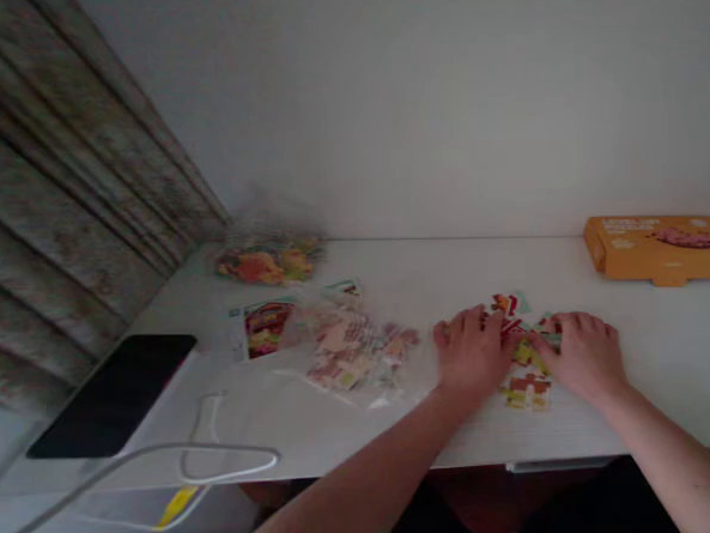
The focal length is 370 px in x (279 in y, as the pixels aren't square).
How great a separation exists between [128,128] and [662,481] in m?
0.758

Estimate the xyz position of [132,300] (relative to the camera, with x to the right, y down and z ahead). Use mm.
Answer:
(-283, 64, 670)

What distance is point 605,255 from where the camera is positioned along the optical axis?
48.9 cm

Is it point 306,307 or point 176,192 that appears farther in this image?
point 176,192

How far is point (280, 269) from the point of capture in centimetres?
65.1

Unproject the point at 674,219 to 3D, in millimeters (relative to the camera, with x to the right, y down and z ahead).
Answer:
(548, -113, 516)

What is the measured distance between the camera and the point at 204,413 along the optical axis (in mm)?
473

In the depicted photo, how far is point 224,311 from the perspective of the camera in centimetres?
64.2

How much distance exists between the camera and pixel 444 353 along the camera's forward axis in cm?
44.9

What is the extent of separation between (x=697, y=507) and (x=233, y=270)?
68.2cm

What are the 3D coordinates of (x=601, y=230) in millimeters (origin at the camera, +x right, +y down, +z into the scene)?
(385, -80, 514)

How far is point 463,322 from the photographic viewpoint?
0.472 metres

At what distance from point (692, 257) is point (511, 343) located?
1.149 feet

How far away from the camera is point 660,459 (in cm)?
26.1

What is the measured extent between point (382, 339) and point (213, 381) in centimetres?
19.2

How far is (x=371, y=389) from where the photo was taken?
17.60 inches

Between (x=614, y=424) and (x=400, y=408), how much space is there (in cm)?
22.6

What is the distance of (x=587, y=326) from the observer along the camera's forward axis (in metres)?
0.407

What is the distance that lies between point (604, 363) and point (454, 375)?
17.6cm
